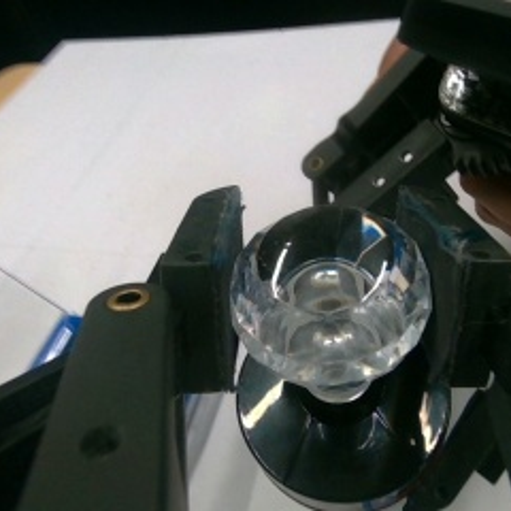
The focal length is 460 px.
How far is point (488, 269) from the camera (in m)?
0.08
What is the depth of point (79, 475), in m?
0.05
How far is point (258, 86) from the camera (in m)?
0.38
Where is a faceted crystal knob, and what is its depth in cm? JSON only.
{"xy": [331, 282], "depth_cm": 8.5}
